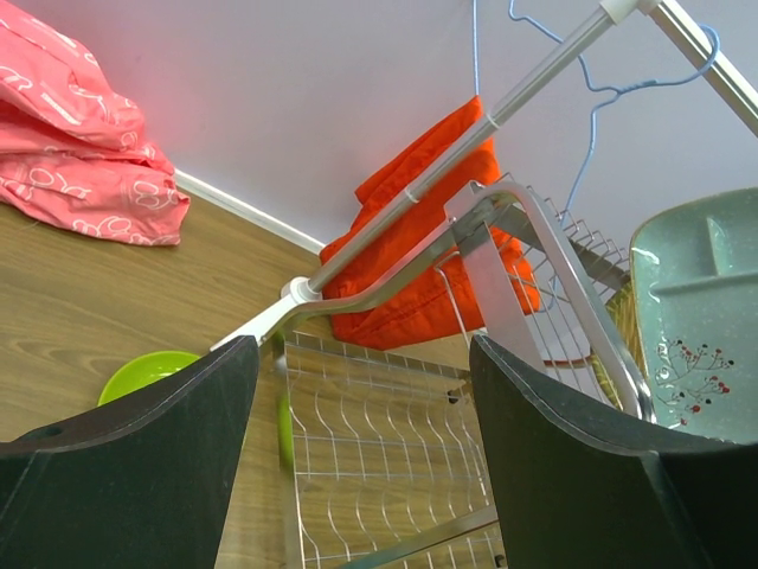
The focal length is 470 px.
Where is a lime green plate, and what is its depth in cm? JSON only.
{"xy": [148, 368], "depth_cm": 49.4}
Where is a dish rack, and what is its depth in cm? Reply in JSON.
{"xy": [383, 461], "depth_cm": 63.6}
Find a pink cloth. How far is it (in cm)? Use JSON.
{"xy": [79, 166], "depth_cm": 51.4}
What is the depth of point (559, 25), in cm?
57.5
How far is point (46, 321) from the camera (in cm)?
46.2
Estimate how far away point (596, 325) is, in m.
0.24
